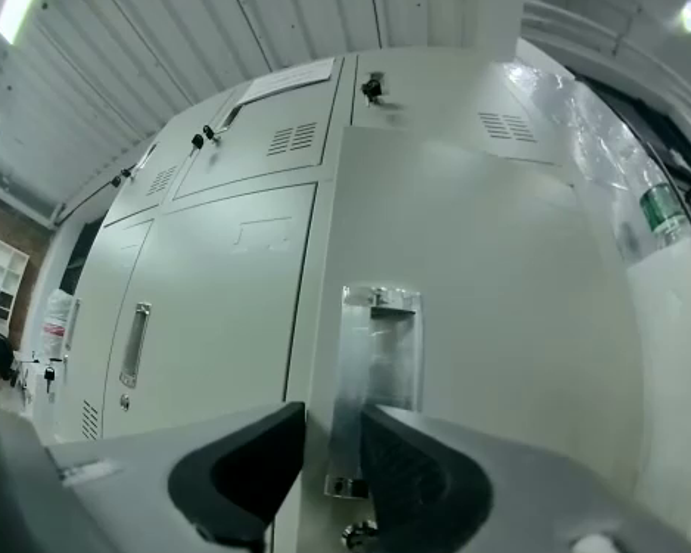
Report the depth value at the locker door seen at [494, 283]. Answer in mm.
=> about 156 mm
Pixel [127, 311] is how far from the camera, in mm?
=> about 234 mm
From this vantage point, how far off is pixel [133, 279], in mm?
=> about 255 mm
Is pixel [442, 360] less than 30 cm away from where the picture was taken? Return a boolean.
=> true
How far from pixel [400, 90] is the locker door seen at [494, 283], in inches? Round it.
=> about 13 in
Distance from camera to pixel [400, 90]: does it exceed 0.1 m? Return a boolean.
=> true
